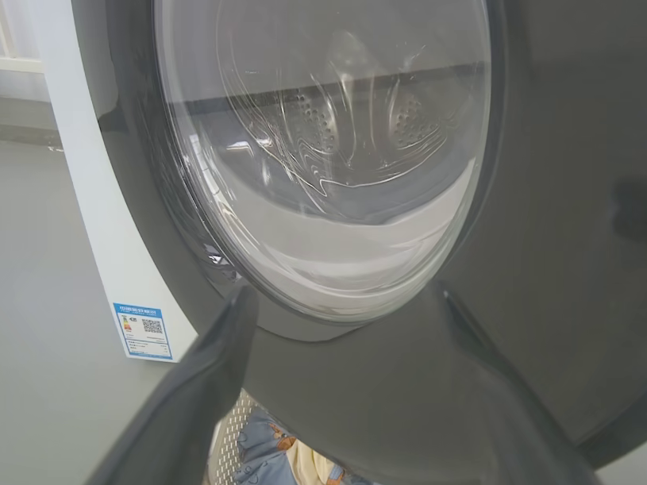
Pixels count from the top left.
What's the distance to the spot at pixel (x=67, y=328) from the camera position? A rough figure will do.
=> The spot at pixel (x=67, y=328) sits about 702 mm away.
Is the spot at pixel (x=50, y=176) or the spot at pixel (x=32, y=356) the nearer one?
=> The spot at pixel (x=32, y=356) is the nearer one.
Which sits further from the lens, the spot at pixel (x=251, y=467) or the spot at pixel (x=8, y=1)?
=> The spot at pixel (x=8, y=1), I'd say.
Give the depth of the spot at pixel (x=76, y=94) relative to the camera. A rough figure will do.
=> I'd estimate 405 mm.
